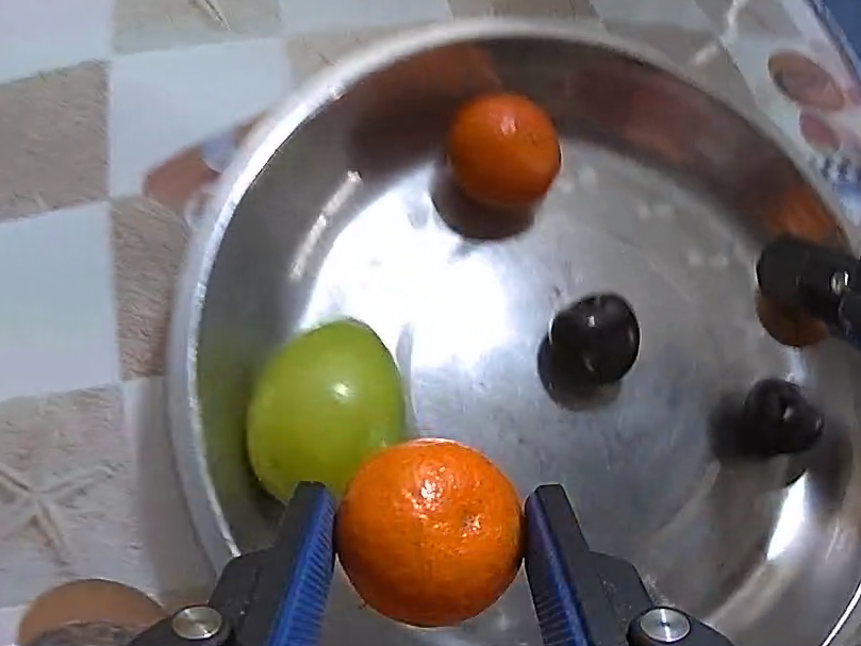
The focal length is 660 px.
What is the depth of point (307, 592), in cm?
8.8
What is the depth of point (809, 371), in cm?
20.6
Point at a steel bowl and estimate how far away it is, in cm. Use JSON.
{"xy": [336, 215], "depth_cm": 19.4}
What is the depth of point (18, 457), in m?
0.162
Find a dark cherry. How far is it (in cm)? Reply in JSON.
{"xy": [597, 334], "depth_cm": 18.0}
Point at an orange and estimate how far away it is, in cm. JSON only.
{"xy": [431, 522], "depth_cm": 10.7}
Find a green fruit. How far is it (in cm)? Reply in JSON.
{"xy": [331, 397], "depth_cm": 15.1}
